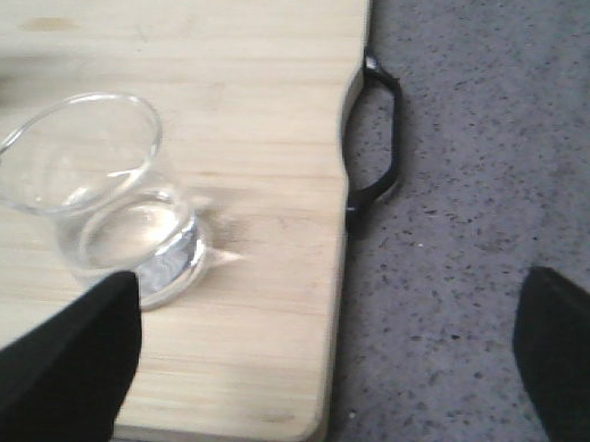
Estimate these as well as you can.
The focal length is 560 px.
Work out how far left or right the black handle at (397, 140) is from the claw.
right: 2.9cm
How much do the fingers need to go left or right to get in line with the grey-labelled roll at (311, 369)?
not found
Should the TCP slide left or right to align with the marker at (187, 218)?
no marker in this image
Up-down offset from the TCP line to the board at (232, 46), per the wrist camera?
up: 2.2cm
